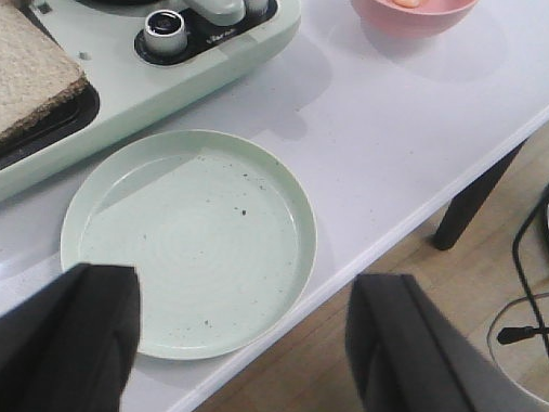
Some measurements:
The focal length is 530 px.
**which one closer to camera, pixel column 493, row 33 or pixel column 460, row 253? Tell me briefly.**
Pixel column 493, row 33 is nearer the lens.

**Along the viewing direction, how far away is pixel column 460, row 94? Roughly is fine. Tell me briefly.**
About 507 mm from the camera.

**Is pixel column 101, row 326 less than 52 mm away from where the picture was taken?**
No

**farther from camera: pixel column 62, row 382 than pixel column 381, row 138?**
No

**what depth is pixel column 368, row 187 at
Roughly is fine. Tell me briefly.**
Somewhere near 445 mm.

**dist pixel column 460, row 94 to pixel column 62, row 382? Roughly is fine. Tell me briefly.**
roughly 494 mm

